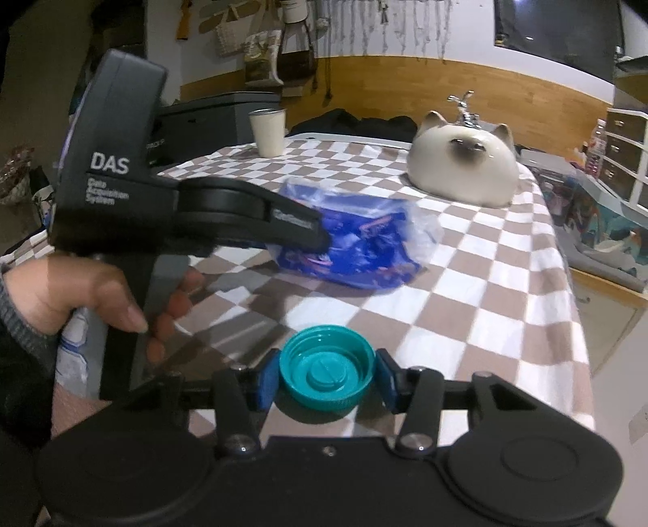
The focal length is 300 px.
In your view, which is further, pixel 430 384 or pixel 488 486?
pixel 430 384

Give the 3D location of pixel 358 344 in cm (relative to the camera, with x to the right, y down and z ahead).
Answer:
(1.3, 3.0, 14.0)

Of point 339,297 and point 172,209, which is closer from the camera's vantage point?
point 172,209

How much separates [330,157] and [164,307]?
1.670 feet

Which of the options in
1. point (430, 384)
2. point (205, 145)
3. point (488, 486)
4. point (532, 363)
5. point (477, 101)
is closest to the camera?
point (488, 486)

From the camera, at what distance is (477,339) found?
181 millimetres

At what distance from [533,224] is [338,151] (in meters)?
0.42

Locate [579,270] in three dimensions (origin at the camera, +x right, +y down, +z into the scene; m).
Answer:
(0.748, -0.030, 0.683)

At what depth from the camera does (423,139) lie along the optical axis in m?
0.39

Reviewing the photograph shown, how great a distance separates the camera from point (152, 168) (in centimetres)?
156.3

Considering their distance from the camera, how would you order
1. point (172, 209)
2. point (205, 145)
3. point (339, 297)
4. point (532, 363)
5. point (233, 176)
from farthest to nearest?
point (205, 145) > point (233, 176) > point (339, 297) > point (532, 363) > point (172, 209)

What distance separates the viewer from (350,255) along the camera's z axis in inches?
8.82

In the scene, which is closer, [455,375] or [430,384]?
[430,384]

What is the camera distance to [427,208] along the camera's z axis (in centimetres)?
35.5

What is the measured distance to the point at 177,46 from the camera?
5.156 feet

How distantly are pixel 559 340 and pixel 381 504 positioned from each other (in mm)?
193

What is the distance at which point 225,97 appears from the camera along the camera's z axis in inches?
48.49

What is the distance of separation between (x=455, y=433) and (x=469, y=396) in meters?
0.06

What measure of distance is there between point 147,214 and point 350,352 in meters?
0.11

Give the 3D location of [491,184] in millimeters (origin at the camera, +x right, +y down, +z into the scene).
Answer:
(219, -132, 359)

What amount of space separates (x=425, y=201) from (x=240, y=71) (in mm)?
1782

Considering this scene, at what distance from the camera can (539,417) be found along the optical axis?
5.5cm

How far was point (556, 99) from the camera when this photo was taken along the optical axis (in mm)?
852
